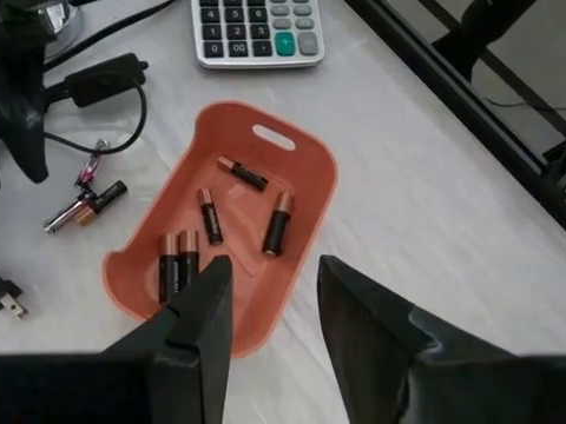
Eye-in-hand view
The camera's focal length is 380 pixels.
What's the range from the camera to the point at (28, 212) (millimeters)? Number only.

268

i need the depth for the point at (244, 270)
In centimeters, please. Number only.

27.9

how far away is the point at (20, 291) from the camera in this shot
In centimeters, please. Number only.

24.2

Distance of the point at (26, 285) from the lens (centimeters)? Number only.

25.0

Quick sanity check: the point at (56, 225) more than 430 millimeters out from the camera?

No

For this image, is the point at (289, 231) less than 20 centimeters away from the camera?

No

